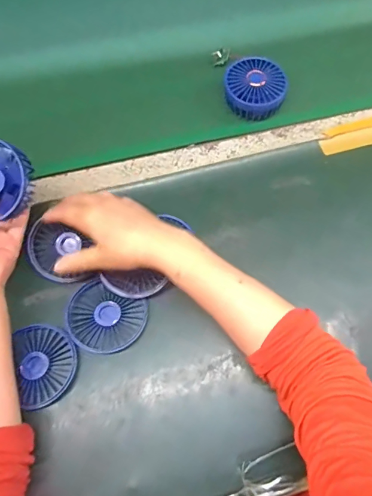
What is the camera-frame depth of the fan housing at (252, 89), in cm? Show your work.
Opposite edges: (223, 86), (288, 86)
True span across the view ≈ 9.5 cm
Span in the image = 288 − 223 = 65 px
Focal length ≈ 400 px
Distance from the camera = focal length × true span ÷ span in the image = 400 × 9.5 ÷ 65 = 58.5 cm
